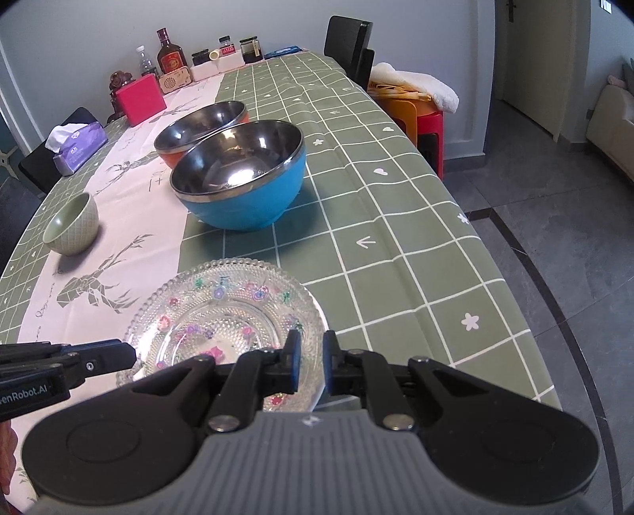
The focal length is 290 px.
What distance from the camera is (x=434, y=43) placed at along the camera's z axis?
927 millimetres

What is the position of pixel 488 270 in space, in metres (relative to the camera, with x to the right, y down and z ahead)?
(0.140, 0.003, 0.207)

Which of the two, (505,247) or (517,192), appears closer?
(505,247)

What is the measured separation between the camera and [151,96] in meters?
0.639

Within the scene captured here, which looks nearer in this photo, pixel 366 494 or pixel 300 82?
pixel 366 494

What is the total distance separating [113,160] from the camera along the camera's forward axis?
0.524 m

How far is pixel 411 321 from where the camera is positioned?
0.196 metres

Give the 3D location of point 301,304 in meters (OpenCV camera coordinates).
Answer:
(-0.007, 0.024, 0.185)

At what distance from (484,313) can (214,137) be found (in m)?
0.301

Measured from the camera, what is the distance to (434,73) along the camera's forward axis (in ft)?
3.416

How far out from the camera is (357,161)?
326mm

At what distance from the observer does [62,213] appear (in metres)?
0.325

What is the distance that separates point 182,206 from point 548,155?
2.201 meters

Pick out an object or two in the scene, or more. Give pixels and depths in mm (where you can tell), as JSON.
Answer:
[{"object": "tissue pack", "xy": [77, 147], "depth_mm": 559}, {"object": "pink box", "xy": [141, 99], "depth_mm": 627}, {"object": "small green ceramic bowl", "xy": [73, 226], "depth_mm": 283}, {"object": "orange stool", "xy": [412, 111], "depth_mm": 829}, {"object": "green checked tablecloth", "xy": [396, 222], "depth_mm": 255}, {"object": "blue steel-lined bowl", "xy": [242, 178]}]

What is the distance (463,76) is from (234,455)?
1.550m

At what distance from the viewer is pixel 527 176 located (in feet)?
4.382

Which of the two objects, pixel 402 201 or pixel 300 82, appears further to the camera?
pixel 300 82

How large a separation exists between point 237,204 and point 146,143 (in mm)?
472
